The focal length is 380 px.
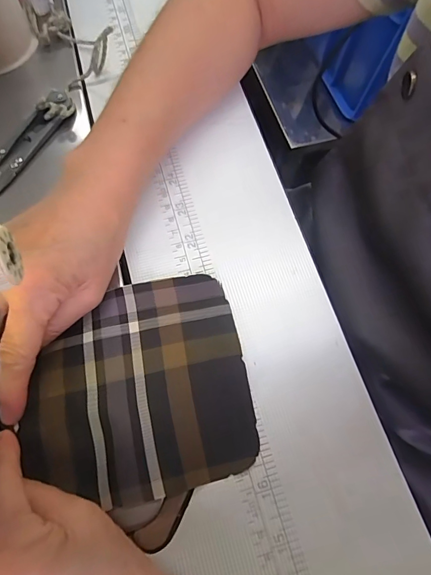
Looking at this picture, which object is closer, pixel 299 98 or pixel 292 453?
pixel 292 453

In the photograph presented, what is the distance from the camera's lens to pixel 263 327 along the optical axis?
0.235 metres

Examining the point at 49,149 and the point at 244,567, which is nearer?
the point at 244,567

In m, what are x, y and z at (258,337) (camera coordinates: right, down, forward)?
(0.026, 0.030, 0.233)

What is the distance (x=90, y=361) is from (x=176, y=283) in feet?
0.228

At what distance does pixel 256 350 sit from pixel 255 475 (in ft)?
0.222

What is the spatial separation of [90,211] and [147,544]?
17.6cm

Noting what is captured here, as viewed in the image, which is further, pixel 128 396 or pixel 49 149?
pixel 49 149

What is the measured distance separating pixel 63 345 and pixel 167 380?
0.064m

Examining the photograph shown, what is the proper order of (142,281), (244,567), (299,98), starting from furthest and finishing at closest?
(299,98), (142,281), (244,567)

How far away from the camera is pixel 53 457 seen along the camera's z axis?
0.201 metres

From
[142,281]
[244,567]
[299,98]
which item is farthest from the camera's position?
[299,98]

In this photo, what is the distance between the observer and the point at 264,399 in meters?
0.223

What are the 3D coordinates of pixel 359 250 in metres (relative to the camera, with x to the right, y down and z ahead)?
(0.106, -0.028, 0.288)

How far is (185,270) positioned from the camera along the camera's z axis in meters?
0.246

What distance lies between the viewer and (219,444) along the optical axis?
21.3 centimetres

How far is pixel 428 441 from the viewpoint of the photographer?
1.156 feet

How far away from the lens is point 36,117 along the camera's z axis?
0.268 m

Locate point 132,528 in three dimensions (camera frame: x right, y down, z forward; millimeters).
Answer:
(-43, 123, 196)

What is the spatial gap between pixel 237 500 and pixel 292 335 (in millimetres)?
95

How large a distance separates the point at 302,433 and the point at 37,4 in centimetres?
38.4

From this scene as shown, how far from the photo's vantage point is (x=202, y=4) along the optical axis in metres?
0.244

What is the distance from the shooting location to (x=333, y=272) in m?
0.321
